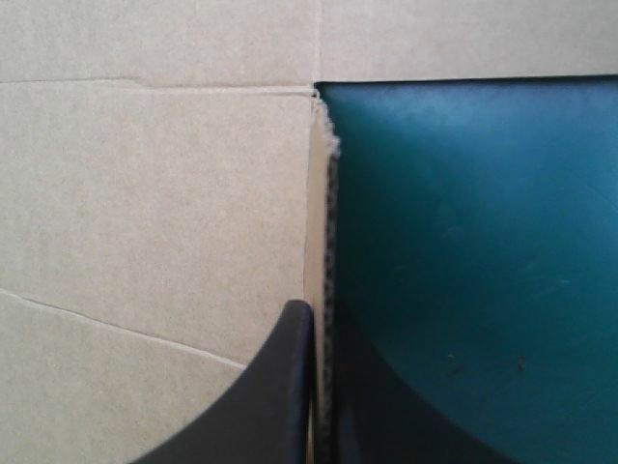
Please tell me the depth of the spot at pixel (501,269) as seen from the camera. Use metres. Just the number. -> 0.131
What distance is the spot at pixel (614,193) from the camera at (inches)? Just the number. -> 4.6
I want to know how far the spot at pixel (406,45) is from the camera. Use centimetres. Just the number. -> 13.5
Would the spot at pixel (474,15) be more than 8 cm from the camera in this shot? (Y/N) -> Y
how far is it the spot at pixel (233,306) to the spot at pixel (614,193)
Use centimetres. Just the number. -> 12.3
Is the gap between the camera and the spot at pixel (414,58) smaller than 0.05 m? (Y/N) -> N
